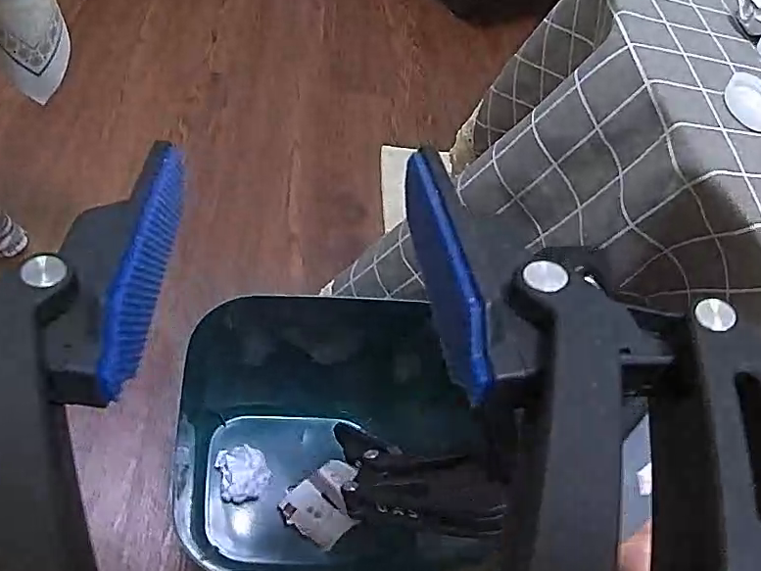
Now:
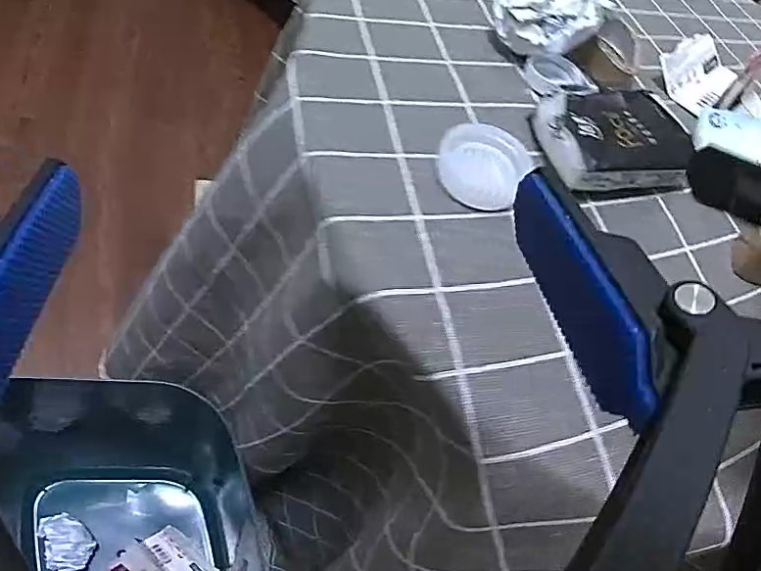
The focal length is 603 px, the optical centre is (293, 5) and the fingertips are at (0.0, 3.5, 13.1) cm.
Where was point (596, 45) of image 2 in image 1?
out of view
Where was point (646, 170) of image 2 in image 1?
out of view
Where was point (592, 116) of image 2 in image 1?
out of view
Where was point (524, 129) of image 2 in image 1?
out of view
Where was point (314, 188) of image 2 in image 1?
[661, 104]
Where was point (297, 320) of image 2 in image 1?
[630, 206]
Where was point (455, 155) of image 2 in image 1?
[735, 93]
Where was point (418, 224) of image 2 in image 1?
[724, 134]
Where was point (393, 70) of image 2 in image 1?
[681, 33]
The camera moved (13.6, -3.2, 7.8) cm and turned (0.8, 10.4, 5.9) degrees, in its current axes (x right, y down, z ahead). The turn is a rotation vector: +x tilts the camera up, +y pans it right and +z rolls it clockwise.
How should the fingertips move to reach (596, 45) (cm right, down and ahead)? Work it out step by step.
Match in image 1: out of view, so can't triangulate
Estimated depth ~ 30.3 cm
Right of the camera ~ 16.8 cm
Down from the camera ~ 2.2 cm
Offset = (right, down, depth) - fingertips = (16.8, 2.2, 30.3) - (0.0, 3.5, 13.1) = (16.8, -1.3, 17.2) cm
Between the fingers? no
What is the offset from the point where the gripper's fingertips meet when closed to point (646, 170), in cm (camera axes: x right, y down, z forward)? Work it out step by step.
Match in image 1: out of view, so can't triangulate
Estimated depth ~ 22.2 cm
Right of the camera ~ 15.3 cm
Down from the camera ~ 7.2 cm
Offset = (right, down, depth) - fingertips = (15.3, 7.2, 22.2) - (0.0, 3.5, 13.1) = (15.3, 3.7, 9.1) cm
Between the fingers? no
